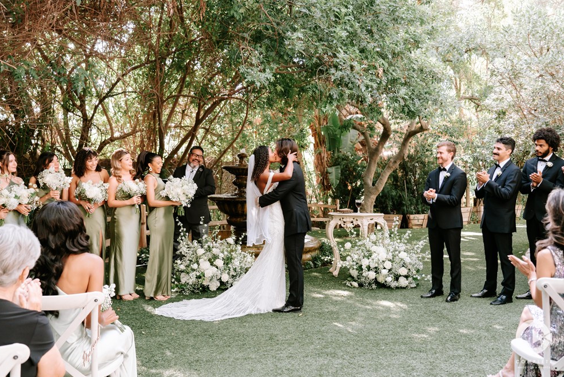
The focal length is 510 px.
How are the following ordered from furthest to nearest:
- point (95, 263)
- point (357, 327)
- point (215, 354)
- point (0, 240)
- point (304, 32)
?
point (304, 32) > point (357, 327) > point (215, 354) > point (95, 263) > point (0, 240)

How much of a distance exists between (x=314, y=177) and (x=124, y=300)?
1037 cm

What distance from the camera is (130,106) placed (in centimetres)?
992

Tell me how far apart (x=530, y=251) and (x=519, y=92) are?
3530 millimetres

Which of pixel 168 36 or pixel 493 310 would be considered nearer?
pixel 493 310

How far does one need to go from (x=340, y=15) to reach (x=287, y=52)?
85 centimetres

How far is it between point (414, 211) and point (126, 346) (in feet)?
40.9

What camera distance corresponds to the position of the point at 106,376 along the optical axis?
10.7 ft

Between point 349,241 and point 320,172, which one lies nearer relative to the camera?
point 349,241

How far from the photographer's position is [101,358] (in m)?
3.08

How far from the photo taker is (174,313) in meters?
5.60

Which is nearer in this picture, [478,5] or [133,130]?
[133,130]

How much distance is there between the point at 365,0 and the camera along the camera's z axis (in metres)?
6.97

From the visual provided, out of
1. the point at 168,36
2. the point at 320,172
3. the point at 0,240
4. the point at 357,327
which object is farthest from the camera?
the point at 320,172

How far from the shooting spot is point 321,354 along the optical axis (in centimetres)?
423

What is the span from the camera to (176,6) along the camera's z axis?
6.66 metres

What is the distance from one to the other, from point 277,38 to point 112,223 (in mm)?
3264

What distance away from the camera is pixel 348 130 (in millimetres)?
12263

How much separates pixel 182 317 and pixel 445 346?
2699 mm

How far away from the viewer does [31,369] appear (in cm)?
245

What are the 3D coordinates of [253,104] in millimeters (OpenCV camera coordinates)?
(-530, -1564, 9492)

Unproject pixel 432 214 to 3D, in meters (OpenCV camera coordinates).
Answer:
(1.88, 0.33, 6.31)

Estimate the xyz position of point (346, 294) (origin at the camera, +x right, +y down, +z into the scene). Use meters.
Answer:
(0.83, 1.37, 6.53)
